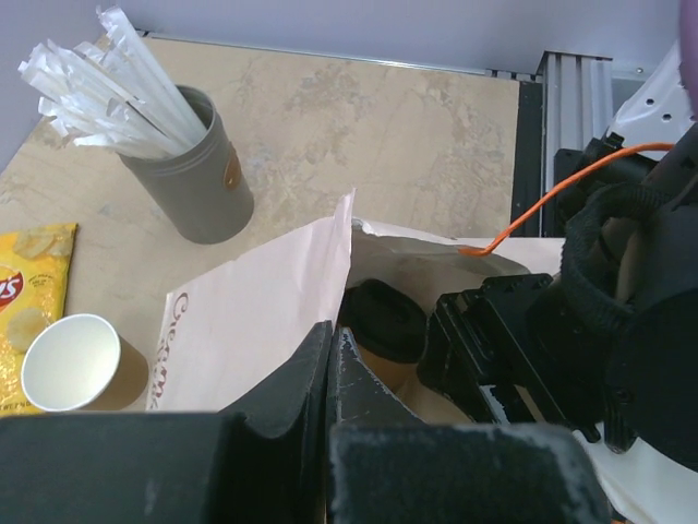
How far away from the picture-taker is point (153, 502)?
0.096 ft

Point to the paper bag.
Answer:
(256, 311)

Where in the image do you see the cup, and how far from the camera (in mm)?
(71,366), 412 mm

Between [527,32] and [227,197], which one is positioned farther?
[527,32]

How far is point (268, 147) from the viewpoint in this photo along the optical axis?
59.7 cm

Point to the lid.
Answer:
[384,319]

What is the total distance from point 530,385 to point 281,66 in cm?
64.0

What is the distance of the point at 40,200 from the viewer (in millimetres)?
572

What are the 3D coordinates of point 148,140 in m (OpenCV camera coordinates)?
(-0.179, -0.108, 0.365)

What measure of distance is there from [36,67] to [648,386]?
44.4cm

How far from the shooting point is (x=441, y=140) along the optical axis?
0.592 meters

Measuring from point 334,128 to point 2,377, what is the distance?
0.493 meters

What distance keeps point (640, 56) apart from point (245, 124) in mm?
591

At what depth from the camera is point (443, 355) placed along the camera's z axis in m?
0.248

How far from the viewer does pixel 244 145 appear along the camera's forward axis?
601 mm

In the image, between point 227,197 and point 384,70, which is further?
point 384,70

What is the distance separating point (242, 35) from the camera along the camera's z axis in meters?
0.734

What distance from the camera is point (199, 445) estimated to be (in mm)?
32

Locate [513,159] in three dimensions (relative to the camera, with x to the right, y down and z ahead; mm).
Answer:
(212, -143, 573)

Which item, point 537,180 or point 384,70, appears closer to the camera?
point 537,180
